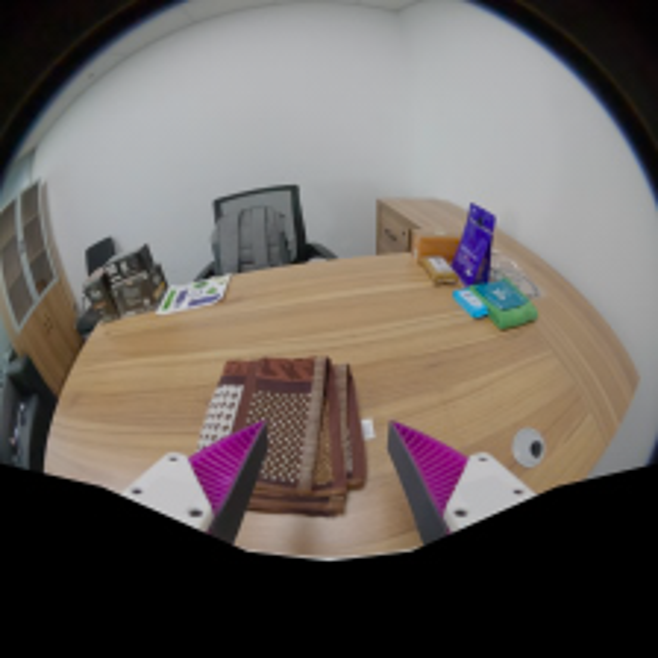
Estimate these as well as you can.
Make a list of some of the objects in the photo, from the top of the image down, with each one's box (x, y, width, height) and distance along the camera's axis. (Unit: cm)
1. black office chair: [194, 185, 144, 94]; 106.9 cm
2. wooden cabinet: [376, 200, 91, 56]; 109.6 cm
3. purple snack bag: [452, 203, 44, 82]; 53.6 cm
4. gray backpack: [212, 206, 79, 67]; 97.0 cm
5. brown small box: [411, 232, 50, 29]; 63.0 cm
6. brown small box: [112, 264, 55, 53]; 52.0 cm
7. blue tissue packet: [476, 279, 53, 32]; 48.1 cm
8. green wipes package: [470, 279, 68, 50]; 43.1 cm
9. blue tissue packet: [452, 288, 36, 29]; 46.4 cm
10. brown patterned folded cloth: [200, 358, 164, 156]; 26.4 cm

